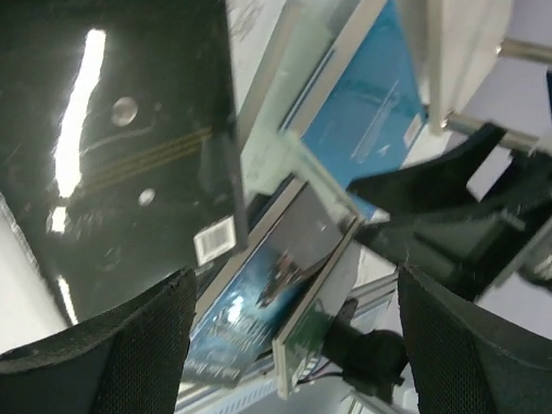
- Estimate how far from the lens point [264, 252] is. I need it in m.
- Roughly 0.394 m.
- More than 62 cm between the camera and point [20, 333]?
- Nope.
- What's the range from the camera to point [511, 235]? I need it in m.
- Roughly 0.228 m.
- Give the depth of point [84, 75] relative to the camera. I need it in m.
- Roughly 0.220 m.
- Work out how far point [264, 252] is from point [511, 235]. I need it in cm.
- Roughly 21.9 cm.
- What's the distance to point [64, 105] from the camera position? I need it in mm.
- Roughly 220 mm.
